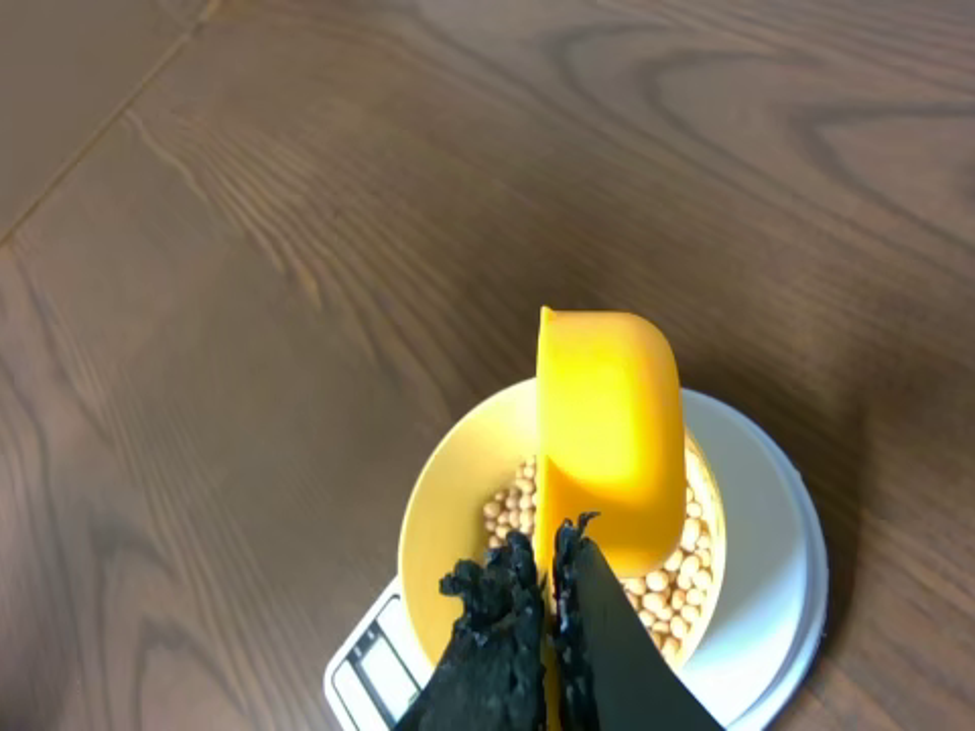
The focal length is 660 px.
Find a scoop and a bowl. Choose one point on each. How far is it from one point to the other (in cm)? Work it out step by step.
Scoop: at (606, 433), depth ≈ 13.1 cm
Bowl: at (462, 484), depth ≈ 26.4 cm
Offset across the image ≈ 5.4 cm
Depth offset = 26.4 − 13.1 = 13.3 cm
Total distance = √(offset across the image² + depth offset²) = √(5.4² + 13.3²) = 14.4 cm
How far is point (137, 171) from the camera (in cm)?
66.7
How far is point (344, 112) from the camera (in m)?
0.548
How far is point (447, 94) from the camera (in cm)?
49.6
